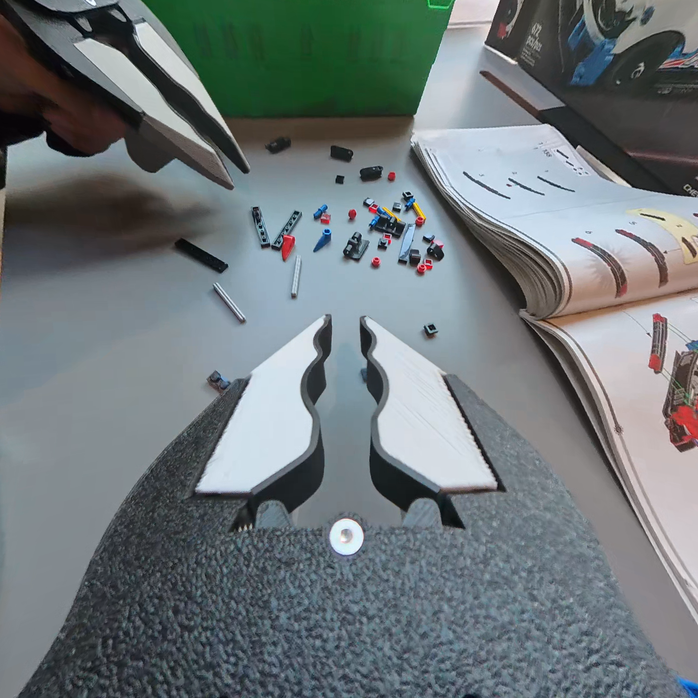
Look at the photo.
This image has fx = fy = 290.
1. Of the green box at 302,56 and the open instruction book at 566,226, which has the smaller depth?
In the comparison between the green box at 302,56 and the open instruction book at 566,226, the closer to the camera is the open instruction book.
2. Of the plates at 287,228 and the spot at pixel 261,320, which has the smaller depth?
In the comparison between the plates at 287,228 and the spot at pixel 261,320, the closer to the camera is the spot at pixel 261,320.
3. Of the spot at pixel 264,326 and the spot at pixel 618,197, which has the smaller depth?
In the comparison between the spot at pixel 264,326 and the spot at pixel 618,197, the closer to the camera is the spot at pixel 264,326.
4. Of the spot at pixel 310,648 and the spot at pixel 606,252, which has the smaller depth?
In the comparison between the spot at pixel 310,648 and the spot at pixel 606,252, the closer to the camera is the spot at pixel 310,648.
5. Estimate the camera's range to the spot at pixel 458,310.
The depth of the spot at pixel 458,310 is 0.23 metres.
